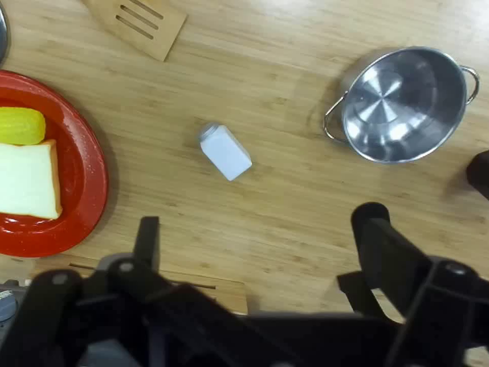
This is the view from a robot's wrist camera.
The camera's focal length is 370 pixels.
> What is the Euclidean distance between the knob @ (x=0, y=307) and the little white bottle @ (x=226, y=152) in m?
Approximately 0.340 meters.
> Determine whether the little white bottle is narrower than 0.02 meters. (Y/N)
N
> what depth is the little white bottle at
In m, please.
Depth: 0.447 meters.
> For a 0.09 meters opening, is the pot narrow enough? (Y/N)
N
